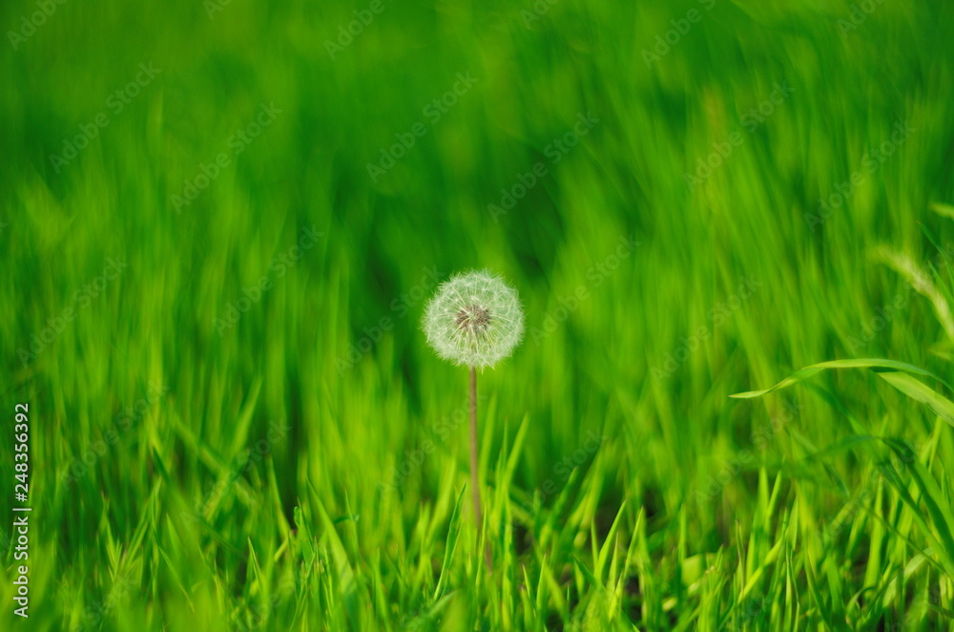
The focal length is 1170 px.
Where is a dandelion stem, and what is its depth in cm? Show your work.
Pixel: (474, 462)
Endpoints: (470, 368), (487, 569)
Apparent span = √((487 - 470)² + (569 - 368)²) = 202 px
True span ≈ 8.6 cm
Distance = focal length · true span / apparent span = 1170 · 8.6 / 202 = 49.8 cm
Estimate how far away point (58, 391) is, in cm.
61.5
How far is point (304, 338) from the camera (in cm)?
64.5
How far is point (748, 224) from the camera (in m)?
0.654
